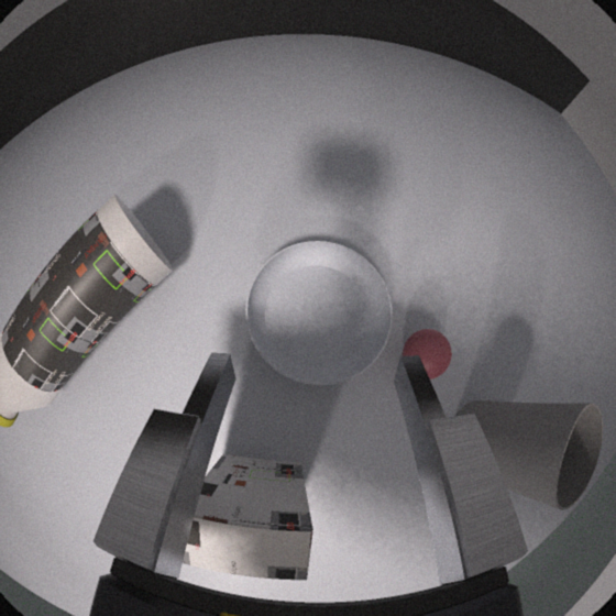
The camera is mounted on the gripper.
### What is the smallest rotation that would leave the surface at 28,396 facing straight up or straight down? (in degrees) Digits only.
63

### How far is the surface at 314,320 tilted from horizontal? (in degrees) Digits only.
0

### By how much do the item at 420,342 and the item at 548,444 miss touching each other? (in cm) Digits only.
4.3

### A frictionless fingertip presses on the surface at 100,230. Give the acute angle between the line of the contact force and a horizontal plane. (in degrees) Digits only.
81

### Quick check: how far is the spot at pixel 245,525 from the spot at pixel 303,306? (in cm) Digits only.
13.5

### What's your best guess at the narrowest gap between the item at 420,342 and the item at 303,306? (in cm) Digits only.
1.4

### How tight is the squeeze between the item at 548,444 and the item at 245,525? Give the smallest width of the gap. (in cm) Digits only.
11.1

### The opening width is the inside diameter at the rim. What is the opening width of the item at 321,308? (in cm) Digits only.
9.0

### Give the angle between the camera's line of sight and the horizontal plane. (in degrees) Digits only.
75

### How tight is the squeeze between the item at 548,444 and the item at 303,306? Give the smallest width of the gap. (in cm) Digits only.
8.7

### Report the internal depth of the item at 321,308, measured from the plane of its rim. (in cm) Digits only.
1.8

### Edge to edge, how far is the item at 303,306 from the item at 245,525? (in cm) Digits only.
5.5

